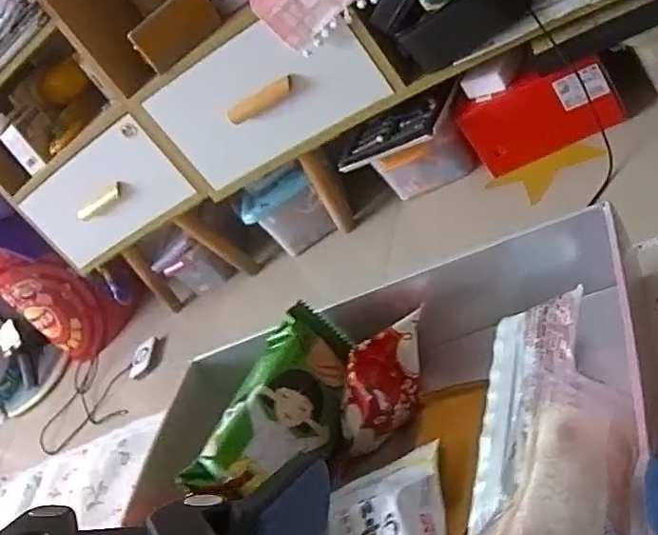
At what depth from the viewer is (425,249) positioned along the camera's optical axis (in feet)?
3.394

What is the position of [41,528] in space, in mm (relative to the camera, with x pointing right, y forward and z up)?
(-40, 85, -33)

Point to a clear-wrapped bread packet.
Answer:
[554,495]

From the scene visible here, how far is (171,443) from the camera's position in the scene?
0.369 meters

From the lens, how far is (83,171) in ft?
3.966

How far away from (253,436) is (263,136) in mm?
841

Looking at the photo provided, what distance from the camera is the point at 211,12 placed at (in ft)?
3.363

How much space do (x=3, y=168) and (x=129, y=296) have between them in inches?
15.21

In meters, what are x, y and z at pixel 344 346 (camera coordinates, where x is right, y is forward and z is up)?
(0.007, 0.353, -0.039)

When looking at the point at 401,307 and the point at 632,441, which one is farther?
the point at 401,307

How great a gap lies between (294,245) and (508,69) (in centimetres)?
50.3

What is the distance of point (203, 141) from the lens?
1118 mm

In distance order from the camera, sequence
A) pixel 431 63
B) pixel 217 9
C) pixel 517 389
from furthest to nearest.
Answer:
pixel 217 9 > pixel 431 63 > pixel 517 389

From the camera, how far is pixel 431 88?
1046 millimetres

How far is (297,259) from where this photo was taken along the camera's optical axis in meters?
1.271

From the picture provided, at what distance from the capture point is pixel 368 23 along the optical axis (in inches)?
36.85

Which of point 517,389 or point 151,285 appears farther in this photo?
point 151,285

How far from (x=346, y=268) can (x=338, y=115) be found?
0.250m
